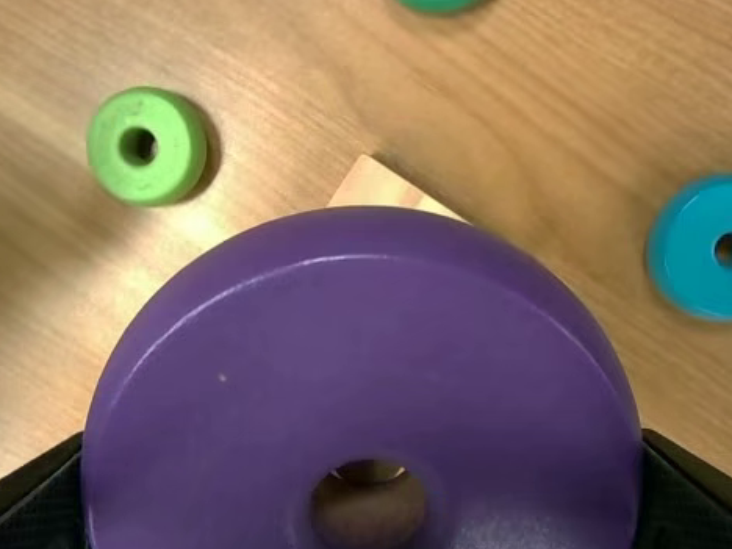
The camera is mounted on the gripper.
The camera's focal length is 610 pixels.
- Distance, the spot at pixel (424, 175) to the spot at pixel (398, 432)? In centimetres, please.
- About 21.0 centimetres
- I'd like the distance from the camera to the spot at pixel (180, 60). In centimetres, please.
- About 27.5 centimetres
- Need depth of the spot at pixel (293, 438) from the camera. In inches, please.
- About 3.0 inches
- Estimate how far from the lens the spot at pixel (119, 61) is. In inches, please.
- About 10.9 inches
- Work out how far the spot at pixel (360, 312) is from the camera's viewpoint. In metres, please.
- About 0.072 metres
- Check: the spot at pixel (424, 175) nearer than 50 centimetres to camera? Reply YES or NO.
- YES
